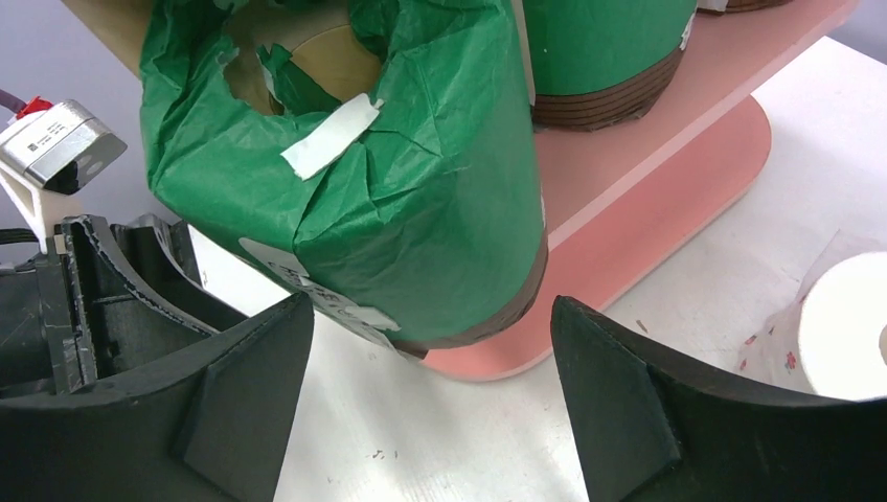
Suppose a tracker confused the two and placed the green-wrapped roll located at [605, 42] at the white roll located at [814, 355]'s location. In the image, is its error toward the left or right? Right
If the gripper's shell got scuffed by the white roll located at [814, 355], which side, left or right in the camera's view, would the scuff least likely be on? Left
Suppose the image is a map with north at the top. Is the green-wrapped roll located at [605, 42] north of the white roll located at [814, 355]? Yes
